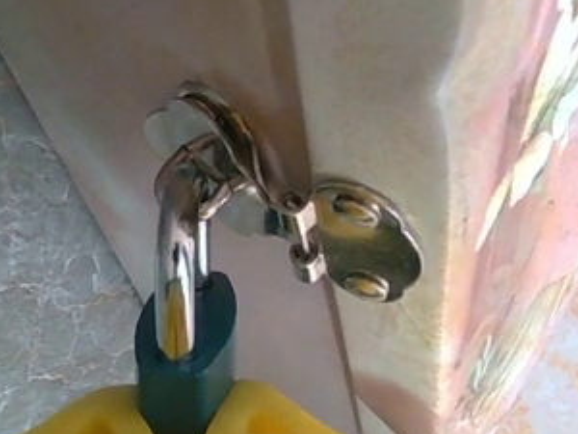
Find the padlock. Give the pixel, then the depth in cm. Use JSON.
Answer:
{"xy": [183, 361], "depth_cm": 8.1}

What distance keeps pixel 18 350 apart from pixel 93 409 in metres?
0.090

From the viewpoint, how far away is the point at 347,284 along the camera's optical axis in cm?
9.0

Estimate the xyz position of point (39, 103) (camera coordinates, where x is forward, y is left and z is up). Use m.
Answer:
(0.130, 0.044, 0.020)

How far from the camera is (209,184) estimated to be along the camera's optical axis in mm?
83

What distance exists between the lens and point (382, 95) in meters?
0.067

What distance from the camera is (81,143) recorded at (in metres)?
0.132

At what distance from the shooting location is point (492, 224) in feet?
0.295

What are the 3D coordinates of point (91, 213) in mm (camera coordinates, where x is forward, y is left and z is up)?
(164, 44, 1)

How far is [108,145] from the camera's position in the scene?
0.401 feet

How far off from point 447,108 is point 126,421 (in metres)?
0.047

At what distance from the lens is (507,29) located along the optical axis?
0.205ft

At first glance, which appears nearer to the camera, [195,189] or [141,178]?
[195,189]

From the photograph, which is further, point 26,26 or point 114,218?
point 114,218

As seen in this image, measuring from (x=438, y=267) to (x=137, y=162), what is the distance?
0.178ft

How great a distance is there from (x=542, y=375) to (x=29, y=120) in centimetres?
70.9

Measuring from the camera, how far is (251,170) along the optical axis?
8.4cm

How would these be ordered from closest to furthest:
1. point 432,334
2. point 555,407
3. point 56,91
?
point 432,334 → point 56,91 → point 555,407
